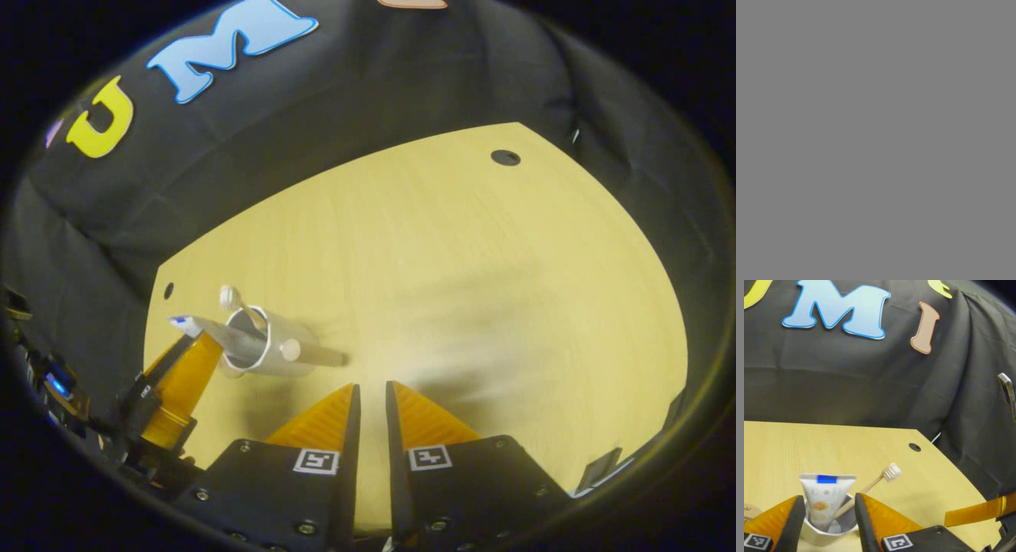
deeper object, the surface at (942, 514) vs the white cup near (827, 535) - the surface at (942, 514)
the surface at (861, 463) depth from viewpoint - 451mm
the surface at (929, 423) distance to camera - 956mm
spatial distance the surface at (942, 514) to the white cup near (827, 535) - 356mm
